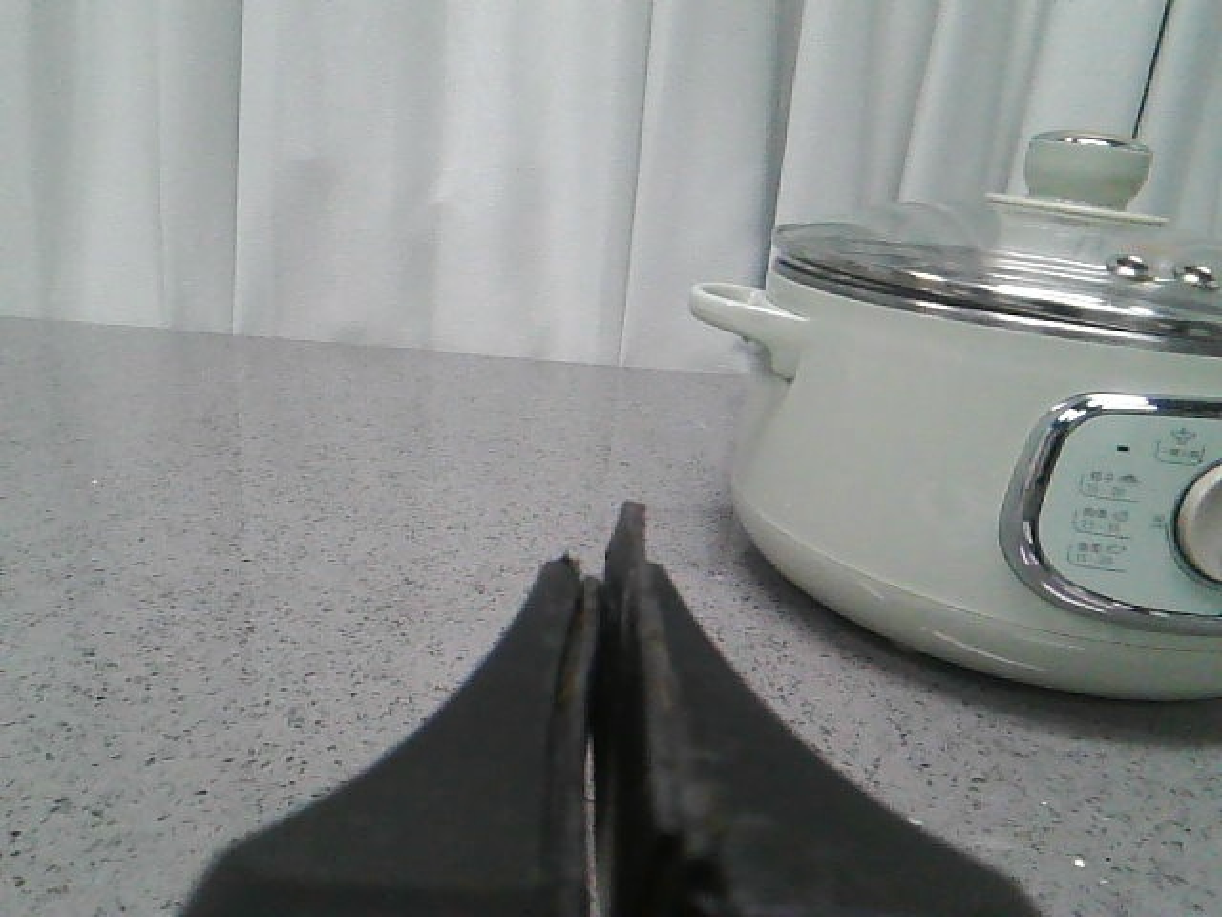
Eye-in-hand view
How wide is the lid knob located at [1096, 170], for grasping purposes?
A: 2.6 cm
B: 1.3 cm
A
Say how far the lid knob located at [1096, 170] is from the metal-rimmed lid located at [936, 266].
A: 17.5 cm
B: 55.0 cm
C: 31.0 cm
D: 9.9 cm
D
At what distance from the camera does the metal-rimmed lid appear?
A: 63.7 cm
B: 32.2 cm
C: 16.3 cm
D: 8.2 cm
B
